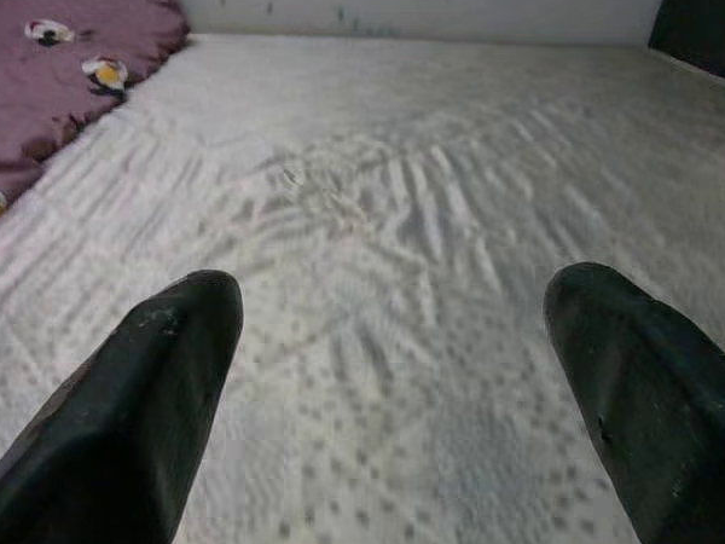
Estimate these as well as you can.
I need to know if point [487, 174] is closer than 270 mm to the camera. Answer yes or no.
No

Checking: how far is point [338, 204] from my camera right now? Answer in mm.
About 551 mm

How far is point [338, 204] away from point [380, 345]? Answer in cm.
About 22.2 cm

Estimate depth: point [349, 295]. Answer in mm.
About 424 mm

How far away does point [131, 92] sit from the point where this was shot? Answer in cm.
About 84.3 cm

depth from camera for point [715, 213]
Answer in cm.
About 57.4 cm

